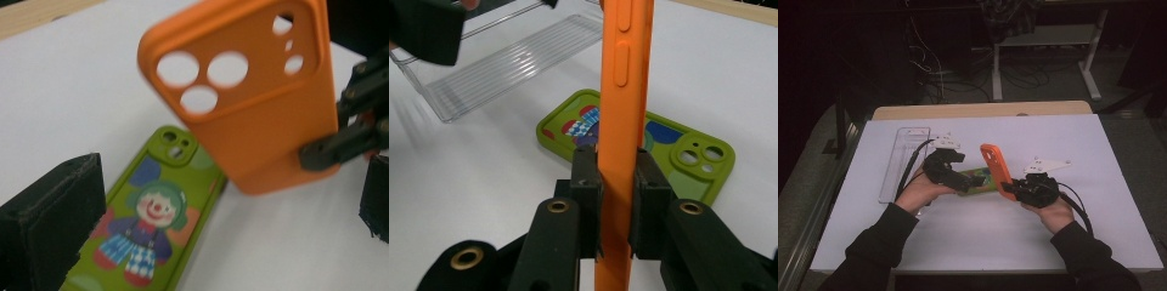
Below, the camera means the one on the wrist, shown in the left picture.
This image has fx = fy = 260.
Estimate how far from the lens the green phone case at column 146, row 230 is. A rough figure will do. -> about 19 centimetres
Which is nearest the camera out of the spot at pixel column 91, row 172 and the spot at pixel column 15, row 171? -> the spot at pixel column 91, row 172
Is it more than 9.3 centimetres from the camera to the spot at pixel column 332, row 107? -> yes
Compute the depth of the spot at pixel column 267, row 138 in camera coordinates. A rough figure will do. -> about 15 centimetres
